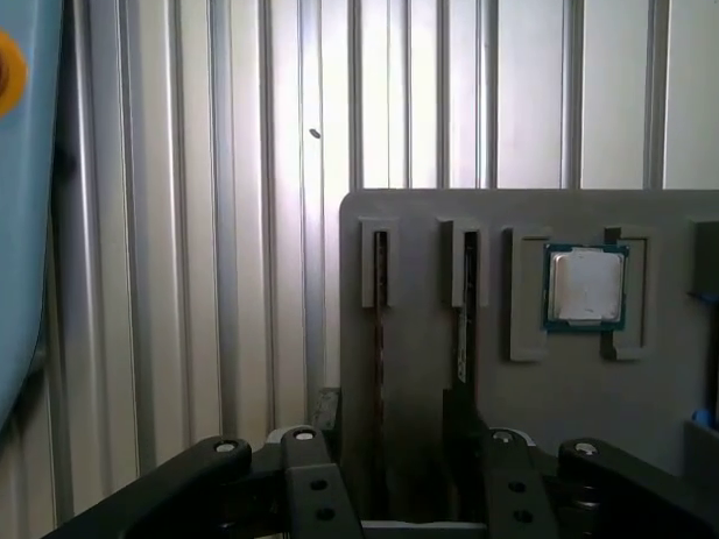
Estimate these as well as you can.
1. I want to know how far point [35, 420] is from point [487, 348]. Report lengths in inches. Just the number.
8.3
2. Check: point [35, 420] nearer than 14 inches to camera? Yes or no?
yes
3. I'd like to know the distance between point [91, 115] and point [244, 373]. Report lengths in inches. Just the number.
5.3
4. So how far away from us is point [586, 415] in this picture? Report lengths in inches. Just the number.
8.3
